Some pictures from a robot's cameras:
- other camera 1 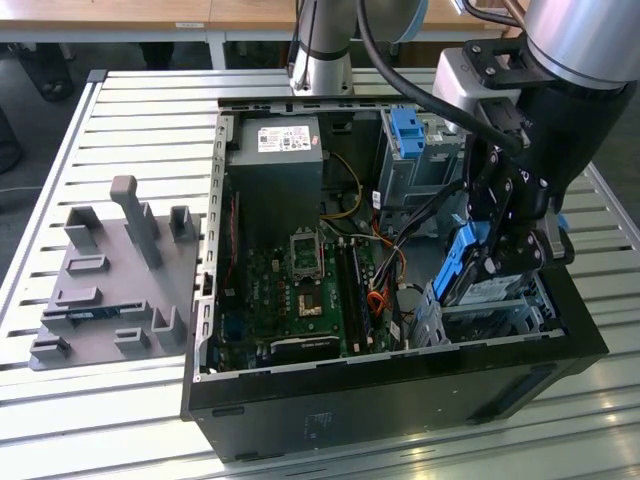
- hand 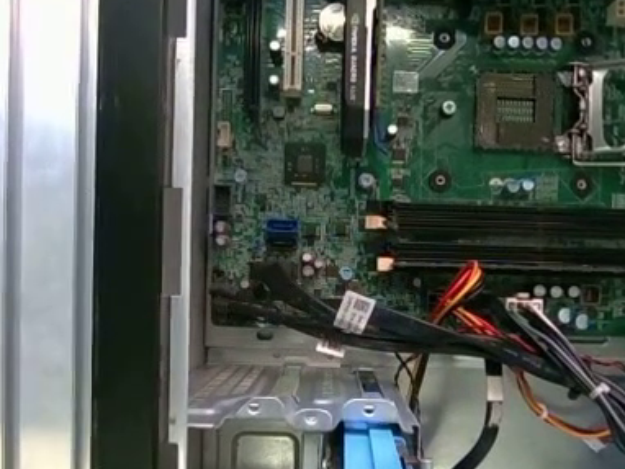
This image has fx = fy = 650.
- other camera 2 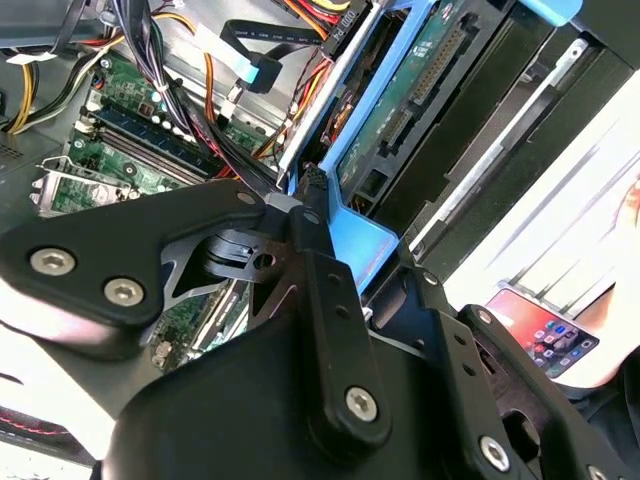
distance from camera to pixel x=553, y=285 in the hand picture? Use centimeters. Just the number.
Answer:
33.6
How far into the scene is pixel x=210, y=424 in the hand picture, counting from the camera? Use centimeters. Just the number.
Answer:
20.0
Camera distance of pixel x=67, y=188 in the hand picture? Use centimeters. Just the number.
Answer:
36.5
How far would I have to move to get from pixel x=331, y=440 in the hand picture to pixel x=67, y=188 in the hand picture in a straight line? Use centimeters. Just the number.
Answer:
23.4
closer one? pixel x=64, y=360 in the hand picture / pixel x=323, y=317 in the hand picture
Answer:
pixel x=323, y=317 in the hand picture
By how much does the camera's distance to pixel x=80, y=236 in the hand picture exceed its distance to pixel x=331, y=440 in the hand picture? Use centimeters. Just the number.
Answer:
16.1
